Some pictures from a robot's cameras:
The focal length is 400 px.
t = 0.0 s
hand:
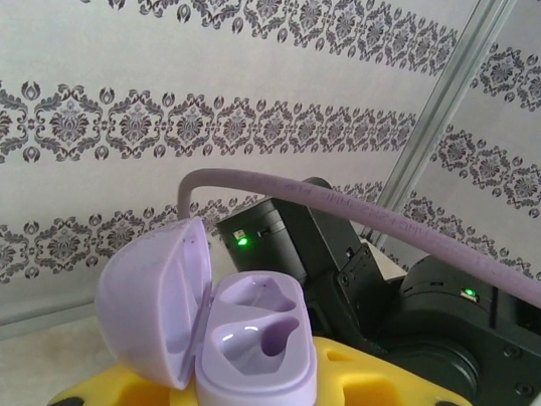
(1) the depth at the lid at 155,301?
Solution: 2.3 inches
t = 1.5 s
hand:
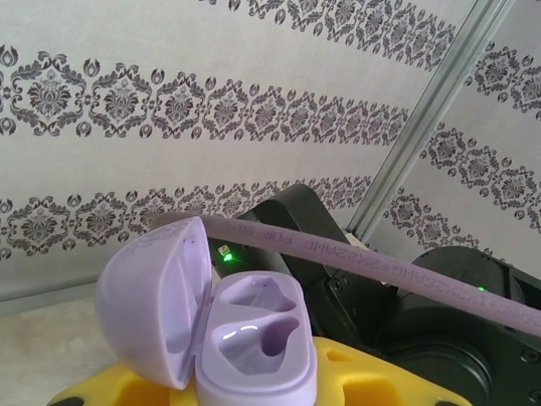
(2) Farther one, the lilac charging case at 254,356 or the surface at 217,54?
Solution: the surface at 217,54
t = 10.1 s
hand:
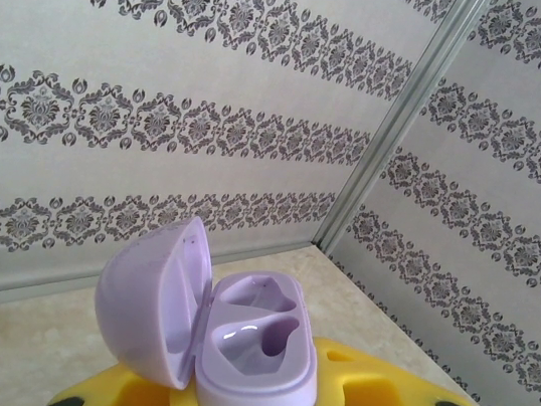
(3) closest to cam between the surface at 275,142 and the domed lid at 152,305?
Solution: the domed lid at 152,305
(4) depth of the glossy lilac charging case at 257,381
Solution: 2.4 inches
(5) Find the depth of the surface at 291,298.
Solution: 3.4 inches
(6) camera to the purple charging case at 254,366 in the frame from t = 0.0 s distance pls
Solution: 2.8 inches
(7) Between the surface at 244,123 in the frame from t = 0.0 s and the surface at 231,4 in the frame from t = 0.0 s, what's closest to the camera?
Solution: the surface at 231,4 in the frame from t = 0.0 s
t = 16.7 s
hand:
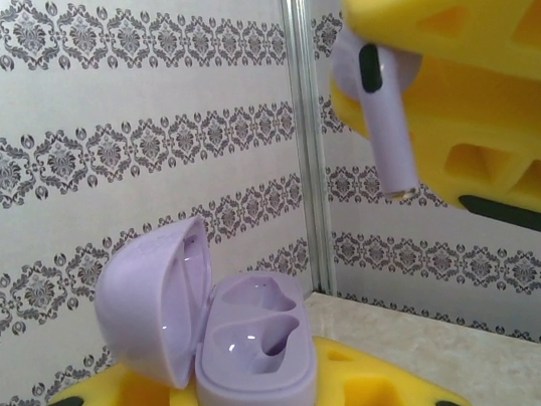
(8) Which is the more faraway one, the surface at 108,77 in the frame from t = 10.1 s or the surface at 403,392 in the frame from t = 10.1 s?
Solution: the surface at 108,77 in the frame from t = 10.1 s
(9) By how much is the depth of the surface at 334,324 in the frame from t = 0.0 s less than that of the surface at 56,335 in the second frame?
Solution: 6.3 inches
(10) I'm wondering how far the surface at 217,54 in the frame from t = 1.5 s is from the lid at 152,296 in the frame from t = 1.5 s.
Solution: 14.4 inches
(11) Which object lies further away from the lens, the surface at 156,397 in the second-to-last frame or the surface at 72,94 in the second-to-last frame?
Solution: the surface at 72,94 in the second-to-last frame
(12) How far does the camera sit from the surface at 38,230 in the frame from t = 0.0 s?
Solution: 14.5 inches
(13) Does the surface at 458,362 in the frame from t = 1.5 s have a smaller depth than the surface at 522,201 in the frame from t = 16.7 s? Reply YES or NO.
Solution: NO
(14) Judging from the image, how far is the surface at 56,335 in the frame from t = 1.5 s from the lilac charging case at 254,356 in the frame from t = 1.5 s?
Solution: 14.2 inches
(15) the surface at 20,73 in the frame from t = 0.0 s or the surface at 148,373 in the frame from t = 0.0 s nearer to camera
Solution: the surface at 148,373 in the frame from t = 0.0 s
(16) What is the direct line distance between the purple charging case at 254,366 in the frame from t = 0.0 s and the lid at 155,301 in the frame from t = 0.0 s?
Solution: 1.0 inches
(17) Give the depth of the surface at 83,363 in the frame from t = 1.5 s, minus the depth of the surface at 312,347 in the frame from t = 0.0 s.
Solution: 10.9 inches
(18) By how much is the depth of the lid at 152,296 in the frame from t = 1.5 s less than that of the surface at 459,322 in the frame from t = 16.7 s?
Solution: 24.8 inches
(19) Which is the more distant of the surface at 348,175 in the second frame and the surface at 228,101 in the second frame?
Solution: the surface at 348,175 in the second frame
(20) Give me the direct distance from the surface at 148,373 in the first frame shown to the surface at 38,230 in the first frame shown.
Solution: 14.4 inches
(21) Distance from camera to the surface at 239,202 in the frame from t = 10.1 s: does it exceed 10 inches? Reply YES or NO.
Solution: YES
